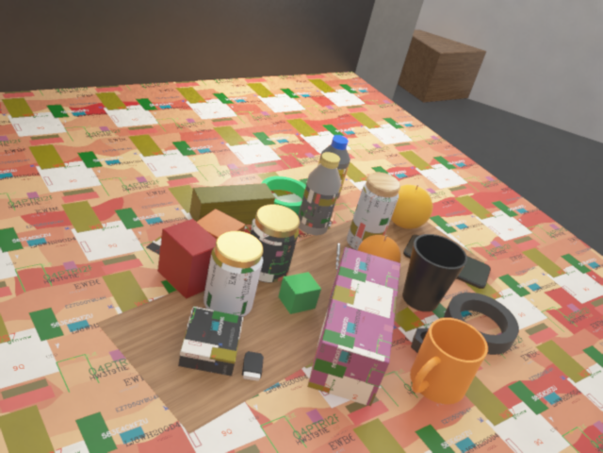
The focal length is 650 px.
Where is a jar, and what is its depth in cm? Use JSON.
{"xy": [234, 274], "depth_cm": 86.2}
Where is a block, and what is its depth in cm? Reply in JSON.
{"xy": [231, 201], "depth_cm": 106.2}
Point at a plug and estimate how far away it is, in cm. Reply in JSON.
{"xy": [252, 365], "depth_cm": 84.2}
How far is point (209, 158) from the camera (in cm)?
125.8
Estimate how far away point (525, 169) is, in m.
3.46
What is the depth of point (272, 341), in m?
0.90
